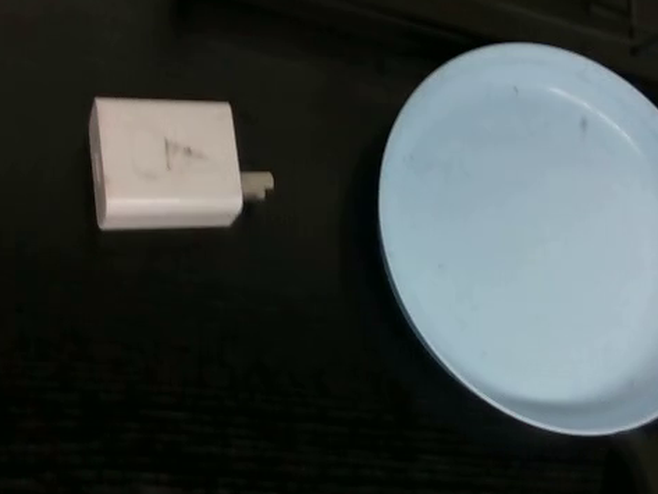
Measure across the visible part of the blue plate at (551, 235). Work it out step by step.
Real size ≈ 19.4 cm
Opposite edges: (459, 57), (642, 423)
Apparent size = √((642 - 459)² + (423 - 57)²) = 409 px
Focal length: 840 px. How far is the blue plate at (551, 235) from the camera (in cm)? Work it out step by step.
Distance = focal length × real size / apparent size = 840 × 19.4 / 409 = 39.8 cm
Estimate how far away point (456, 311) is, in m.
0.387
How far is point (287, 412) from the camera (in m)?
0.341
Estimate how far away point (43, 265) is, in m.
0.322
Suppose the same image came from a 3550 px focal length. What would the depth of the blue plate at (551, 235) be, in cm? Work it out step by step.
Distance = focal length × real size / apparent size = 3550 × 19.4 / 409 = 168.4 cm
